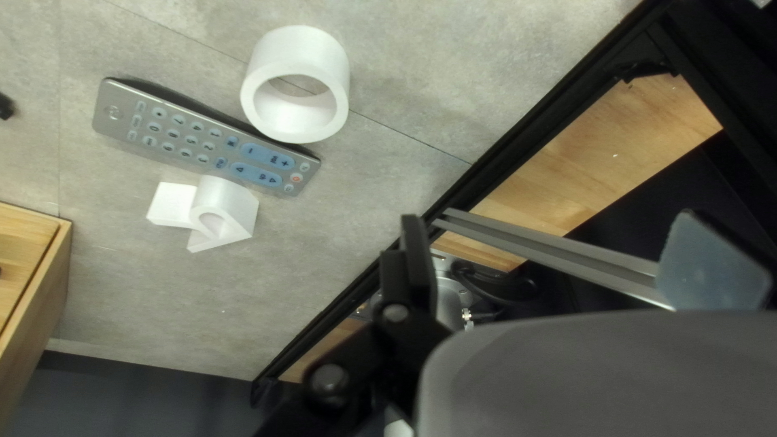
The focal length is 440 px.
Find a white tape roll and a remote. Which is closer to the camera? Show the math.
White tape roll: at (295, 50), depth ≈ 25.3 cm
Remote: at (211, 145), depth ≈ 31.5 cm
Comparison: 25.3 < 31.5
Closer: white tape roll
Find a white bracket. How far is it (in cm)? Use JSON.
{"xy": [211, 208], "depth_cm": 34.5}
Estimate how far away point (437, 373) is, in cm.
7.9
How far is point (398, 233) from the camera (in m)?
0.445
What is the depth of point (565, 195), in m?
0.406
